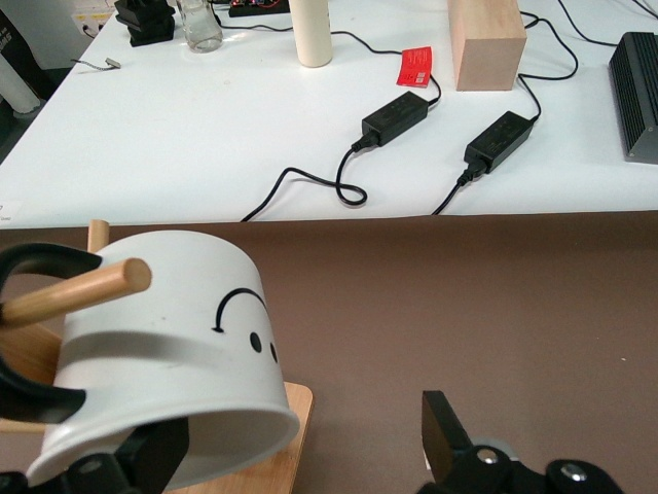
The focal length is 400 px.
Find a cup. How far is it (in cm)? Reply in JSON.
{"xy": [183, 347], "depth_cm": 13.5}
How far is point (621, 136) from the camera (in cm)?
58.8
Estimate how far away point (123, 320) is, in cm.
13.7
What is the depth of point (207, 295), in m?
0.15
